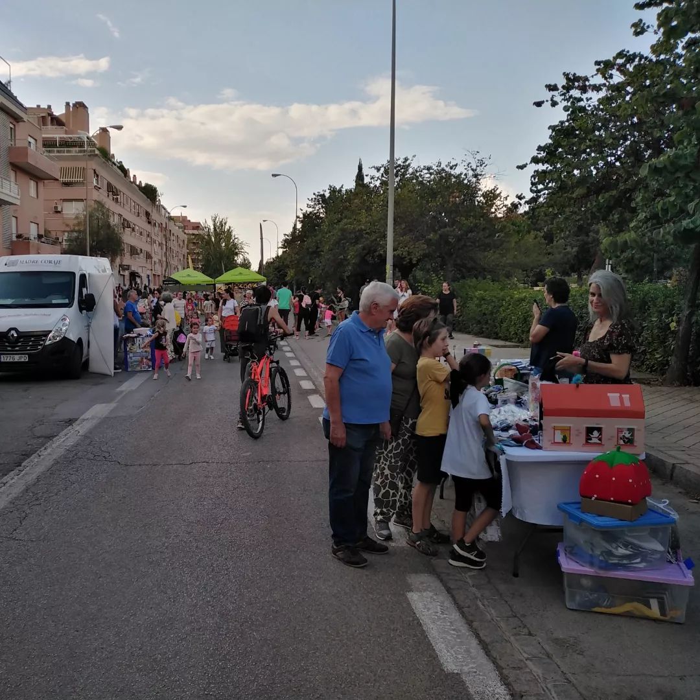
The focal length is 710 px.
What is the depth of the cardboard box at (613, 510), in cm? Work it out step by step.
Opposite edges: (580, 508), (647, 510)
Actual span ≈ 35.3 cm
Span in pixels = √((647 - 580)² + (510 - 508)²) = 67 px
Distance = focal length · actual span / span in pixels = 710 · 35.3 / 67 = 374.1 cm
